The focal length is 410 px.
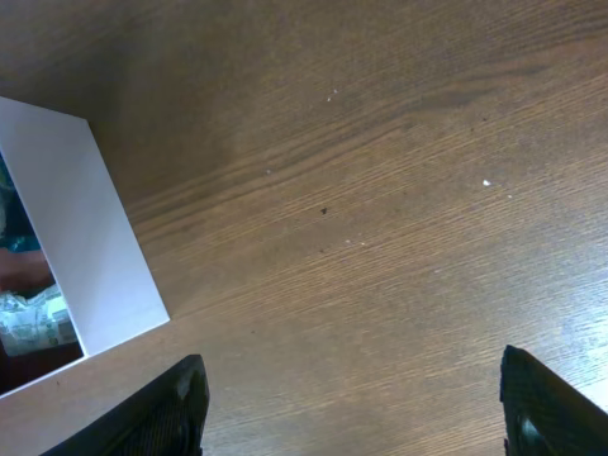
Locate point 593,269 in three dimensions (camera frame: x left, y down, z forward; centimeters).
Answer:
(-20.4, 2.9, 27.2)

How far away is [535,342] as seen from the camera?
284mm

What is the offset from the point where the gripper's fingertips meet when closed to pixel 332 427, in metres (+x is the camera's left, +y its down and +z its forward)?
(-0.016, 0.126, 0.234)

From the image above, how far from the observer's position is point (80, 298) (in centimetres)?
28.8

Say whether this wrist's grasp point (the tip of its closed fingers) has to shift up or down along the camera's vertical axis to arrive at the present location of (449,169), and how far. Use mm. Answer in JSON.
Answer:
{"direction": "up", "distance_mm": 78}

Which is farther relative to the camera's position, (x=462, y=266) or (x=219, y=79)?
(x=219, y=79)

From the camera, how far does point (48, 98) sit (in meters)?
0.385

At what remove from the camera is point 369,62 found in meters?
0.307

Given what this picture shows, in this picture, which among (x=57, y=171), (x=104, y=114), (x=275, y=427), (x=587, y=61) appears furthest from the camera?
(x=104, y=114)

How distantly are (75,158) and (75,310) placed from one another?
129 mm

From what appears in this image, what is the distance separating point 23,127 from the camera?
0.308 m

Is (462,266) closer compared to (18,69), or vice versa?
(462,266)

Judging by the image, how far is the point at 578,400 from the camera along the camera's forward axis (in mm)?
66

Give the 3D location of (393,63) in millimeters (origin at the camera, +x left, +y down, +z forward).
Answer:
(-67, -123, 302)

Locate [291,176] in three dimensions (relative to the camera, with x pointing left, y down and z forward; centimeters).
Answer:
(0.9, -4.1, 32.7)

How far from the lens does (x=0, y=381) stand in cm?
40.8

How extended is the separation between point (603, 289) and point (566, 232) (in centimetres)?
4.7

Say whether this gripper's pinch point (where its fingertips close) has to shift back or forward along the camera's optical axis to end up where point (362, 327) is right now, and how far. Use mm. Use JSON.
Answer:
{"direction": "forward", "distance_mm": 223}

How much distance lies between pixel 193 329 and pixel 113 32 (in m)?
0.264

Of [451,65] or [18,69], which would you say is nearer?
[451,65]

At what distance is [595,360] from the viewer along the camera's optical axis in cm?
27.4

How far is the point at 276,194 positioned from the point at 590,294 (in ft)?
0.796

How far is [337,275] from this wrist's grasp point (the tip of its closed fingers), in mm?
227

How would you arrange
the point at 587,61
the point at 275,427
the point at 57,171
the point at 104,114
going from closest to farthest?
the point at 587,61 → the point at 57,171 → the point at 275,427 → the point at 104,114

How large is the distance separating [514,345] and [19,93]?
473 millimetres

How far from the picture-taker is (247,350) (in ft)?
1.131

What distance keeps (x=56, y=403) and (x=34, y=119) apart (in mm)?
257
